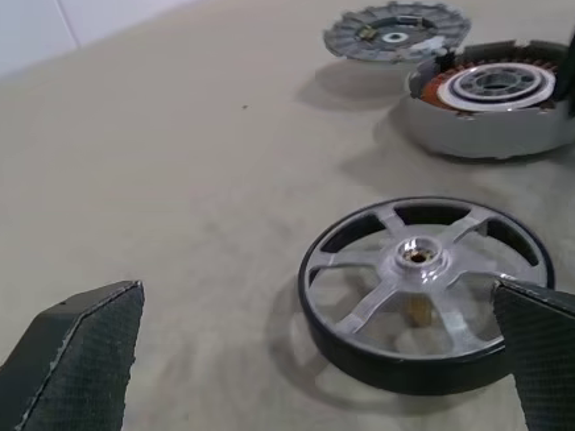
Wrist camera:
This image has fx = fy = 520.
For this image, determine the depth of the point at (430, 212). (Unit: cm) 20.8 centimeters
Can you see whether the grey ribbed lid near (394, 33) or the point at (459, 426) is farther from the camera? the grey ribbed lid near (394, 33)
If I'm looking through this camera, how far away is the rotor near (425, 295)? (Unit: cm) 16.6 centimeters
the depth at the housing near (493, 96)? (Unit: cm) 26.3 centimeters
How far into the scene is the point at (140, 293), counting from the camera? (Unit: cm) 9.8 centimeters
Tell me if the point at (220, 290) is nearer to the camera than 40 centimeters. yes
